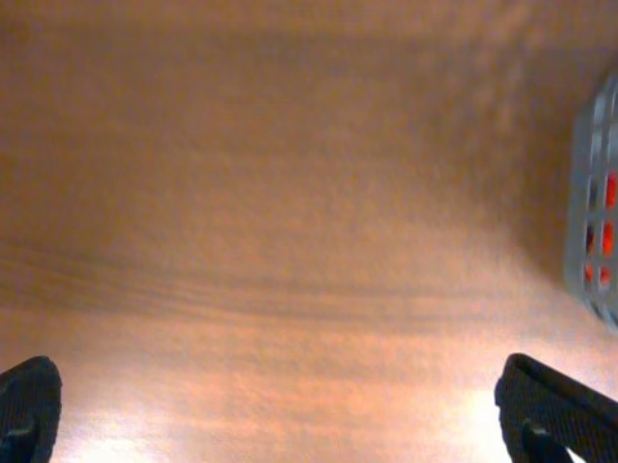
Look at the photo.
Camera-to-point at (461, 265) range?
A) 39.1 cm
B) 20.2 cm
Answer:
A) 39.1 cm
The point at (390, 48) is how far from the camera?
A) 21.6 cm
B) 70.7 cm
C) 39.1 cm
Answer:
C) 39.1 cm
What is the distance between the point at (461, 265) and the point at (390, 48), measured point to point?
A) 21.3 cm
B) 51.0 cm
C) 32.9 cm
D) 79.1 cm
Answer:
A) 21.3 cm
